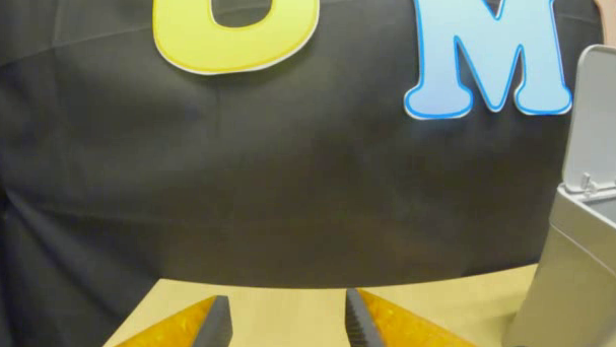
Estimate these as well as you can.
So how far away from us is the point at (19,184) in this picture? 0.569 m
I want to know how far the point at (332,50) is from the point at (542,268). 0.491 m
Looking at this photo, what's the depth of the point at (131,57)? 0.497 m
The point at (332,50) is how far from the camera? 0.492 m
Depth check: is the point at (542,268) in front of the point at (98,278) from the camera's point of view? yes
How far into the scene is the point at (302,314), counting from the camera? 0.566 m
